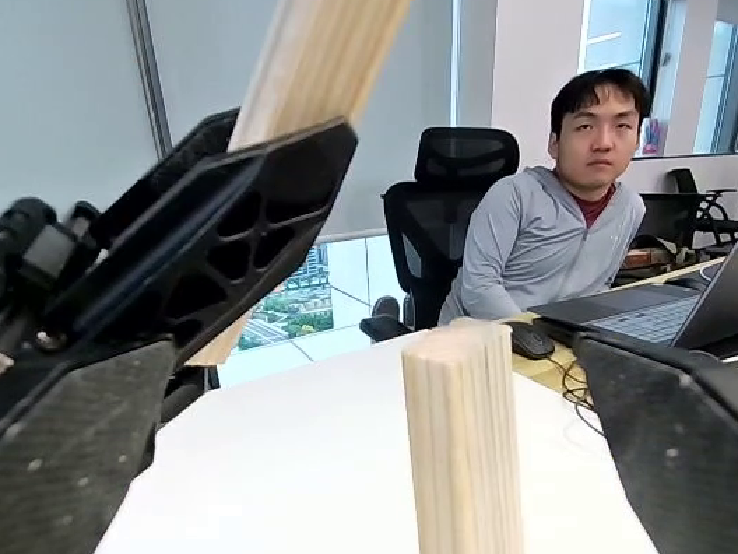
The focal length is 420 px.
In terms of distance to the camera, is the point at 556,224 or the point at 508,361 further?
the point at 556,224

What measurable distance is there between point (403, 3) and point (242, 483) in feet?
1.342

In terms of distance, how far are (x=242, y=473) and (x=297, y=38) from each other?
1.345 feet

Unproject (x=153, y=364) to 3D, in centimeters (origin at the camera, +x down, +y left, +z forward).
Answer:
(1.6, 4.0, 7.8)

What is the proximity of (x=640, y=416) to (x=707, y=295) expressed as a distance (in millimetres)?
560

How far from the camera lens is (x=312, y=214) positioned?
0.099 meters

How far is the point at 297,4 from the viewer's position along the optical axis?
89 mm

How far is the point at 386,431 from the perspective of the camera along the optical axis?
1.499 ft

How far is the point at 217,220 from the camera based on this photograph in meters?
0.088

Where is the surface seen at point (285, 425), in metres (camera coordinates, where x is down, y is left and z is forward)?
(0.172, 0.096, 0.477)

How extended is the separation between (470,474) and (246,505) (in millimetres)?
321

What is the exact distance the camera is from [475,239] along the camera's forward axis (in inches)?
40.02

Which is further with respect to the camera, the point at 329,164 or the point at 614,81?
the point at 614,81

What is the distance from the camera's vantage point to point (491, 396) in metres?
0.121

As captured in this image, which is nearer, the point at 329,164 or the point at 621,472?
the point at 621,472

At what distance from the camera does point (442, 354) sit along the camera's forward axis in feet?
0.379

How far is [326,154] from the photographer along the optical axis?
3.77 inches

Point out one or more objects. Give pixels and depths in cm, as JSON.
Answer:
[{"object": "standing leg", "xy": [467, 476], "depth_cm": 11.1}]
